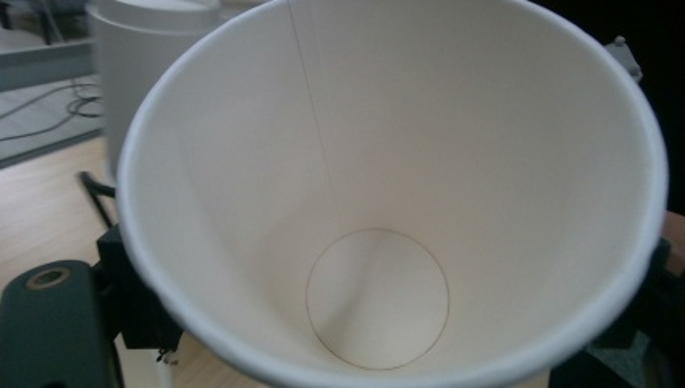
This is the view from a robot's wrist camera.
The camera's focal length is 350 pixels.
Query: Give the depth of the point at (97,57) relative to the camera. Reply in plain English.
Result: The point at (97,57) sits 0.182 meters from the camera.
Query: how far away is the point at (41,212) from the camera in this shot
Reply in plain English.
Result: The scene depth at the point at (41,212) is 0.362 meters.
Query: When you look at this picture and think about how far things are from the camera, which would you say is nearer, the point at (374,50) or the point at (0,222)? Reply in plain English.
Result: Of the point at (0,222) and the point at (374,50), the one nearer the lens is the point at (374,50).
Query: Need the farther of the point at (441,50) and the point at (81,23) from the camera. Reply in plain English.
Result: When the point at (441,50) and the point at (81,23) are compared by camera distance, the farther is the point at (81,23).
